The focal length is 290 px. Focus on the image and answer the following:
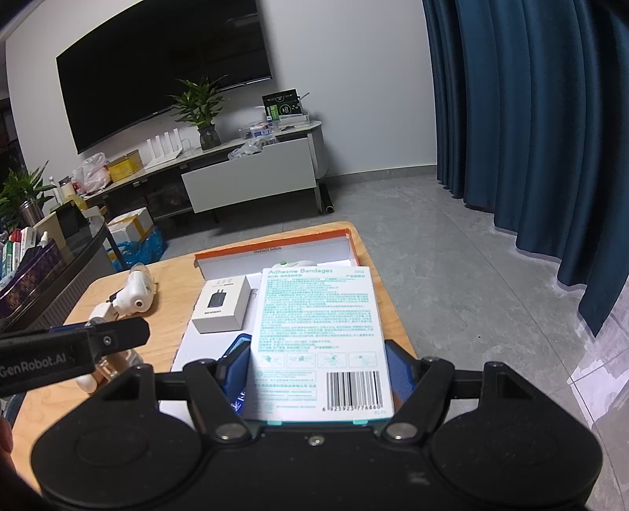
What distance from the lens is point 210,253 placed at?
1.358 ft

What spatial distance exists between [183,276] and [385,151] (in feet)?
5.09

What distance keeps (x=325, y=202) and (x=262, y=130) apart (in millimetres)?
509

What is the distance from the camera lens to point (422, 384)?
0.08 metres

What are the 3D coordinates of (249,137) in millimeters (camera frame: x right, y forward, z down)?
(-338, 1328, -695)

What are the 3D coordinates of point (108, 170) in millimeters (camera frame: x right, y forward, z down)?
(-1267, 1365, -640)

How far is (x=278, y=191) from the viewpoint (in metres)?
1.30

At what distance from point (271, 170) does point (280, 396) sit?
1261 millimetres

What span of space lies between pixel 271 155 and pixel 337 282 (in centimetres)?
119.6

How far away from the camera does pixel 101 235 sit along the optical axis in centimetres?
65.6

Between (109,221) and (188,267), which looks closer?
(188,267)

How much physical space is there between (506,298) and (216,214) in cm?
153.5

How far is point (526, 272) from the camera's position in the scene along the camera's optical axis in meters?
0.87

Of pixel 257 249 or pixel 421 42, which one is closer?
pixel 257 249

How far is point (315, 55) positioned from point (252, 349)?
5.575 ft

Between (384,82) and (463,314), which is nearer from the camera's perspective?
(463,314)

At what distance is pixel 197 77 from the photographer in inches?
49.36

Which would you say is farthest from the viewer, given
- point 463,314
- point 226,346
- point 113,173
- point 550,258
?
point 113,173

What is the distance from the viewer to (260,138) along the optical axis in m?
1.23

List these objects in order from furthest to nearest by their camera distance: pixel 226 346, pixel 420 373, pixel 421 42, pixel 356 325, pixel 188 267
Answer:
pixel 421 42 → pixel 188 267 → pixel 226 346 → pixel 356 325 → pixel 420 373

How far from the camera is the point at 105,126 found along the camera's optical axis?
1.33 meters

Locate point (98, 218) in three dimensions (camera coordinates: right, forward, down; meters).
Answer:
(-0.740, 0.776, -0.195)

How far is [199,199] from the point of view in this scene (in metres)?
1.29
